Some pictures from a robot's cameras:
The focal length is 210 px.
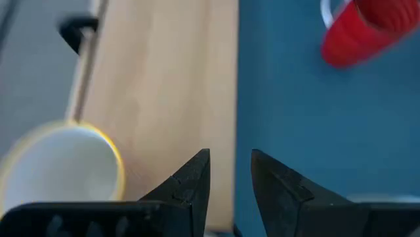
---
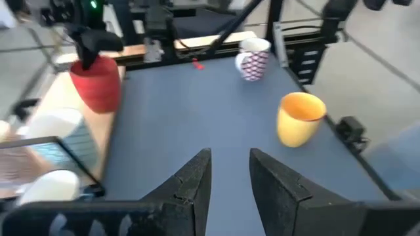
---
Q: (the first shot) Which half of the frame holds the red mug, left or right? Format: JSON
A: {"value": "right"}
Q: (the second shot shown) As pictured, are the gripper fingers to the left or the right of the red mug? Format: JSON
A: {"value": "right"}
